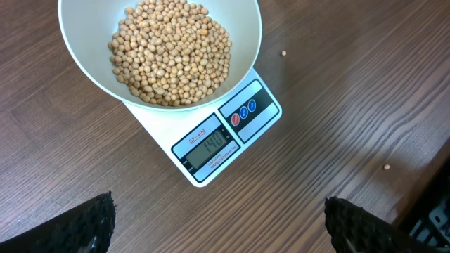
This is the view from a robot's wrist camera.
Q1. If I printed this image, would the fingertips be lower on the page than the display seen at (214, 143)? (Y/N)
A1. Y.

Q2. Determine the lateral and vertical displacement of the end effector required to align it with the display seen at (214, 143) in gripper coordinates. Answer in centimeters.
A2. The gripper should go 1.3 centimeters to the left and 6.7 centimeters down.

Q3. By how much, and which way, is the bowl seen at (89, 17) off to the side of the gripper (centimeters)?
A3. 12.3 centimeters to the left or so.

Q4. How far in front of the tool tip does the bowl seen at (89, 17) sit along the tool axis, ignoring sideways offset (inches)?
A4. Close to 6.2 inches.

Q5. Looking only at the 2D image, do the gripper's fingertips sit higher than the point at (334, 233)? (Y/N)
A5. Y.

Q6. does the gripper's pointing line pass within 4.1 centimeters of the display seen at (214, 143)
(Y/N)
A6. N.

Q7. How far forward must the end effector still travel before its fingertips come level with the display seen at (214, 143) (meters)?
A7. 0.169 meters or so.

